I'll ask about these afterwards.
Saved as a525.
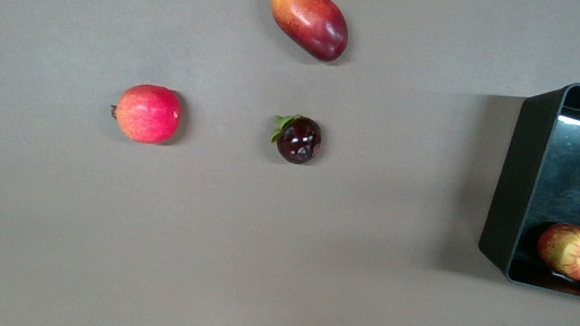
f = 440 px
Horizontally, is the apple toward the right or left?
right
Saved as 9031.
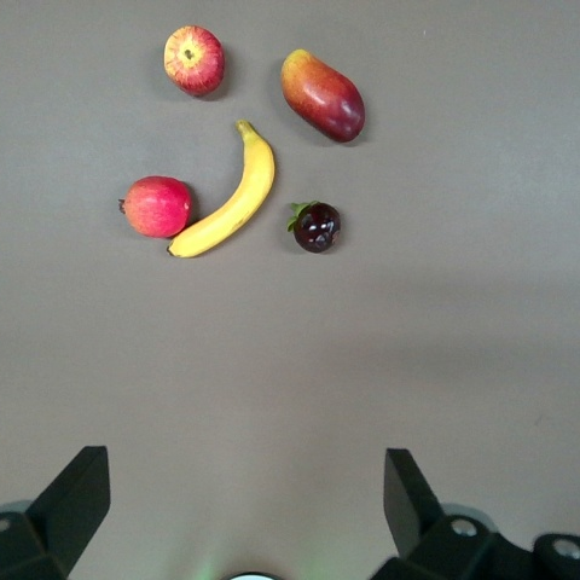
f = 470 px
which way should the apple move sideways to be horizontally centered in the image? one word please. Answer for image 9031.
right
